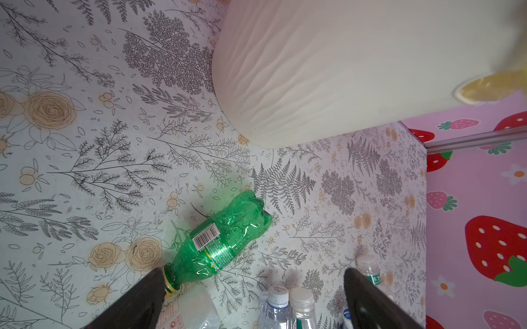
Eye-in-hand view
Q1. If fog creeps into the image from the bottom edge, which of the white-capped bottle at column 300, row 298 or the green bottle at column 215, row 242 is swallowed first?
A1. The white-capped bottle.

Q2. To carry the green bottle at column 215, row 242 over to the white-capped bottle at column 300, row 298, should the arm head toward the right side of the frame?
A2. Yes.

Q3. Seen from the wrist camera, should the robot steer its gripper left or right to retreat from the white-capped bottle at column 300, row 298?
A3. Left.

Q4. Seen from the wrist camera, should the robot steer its gripper right or left to retreat from the green bottle at column 215, row 242?
A4. Right.

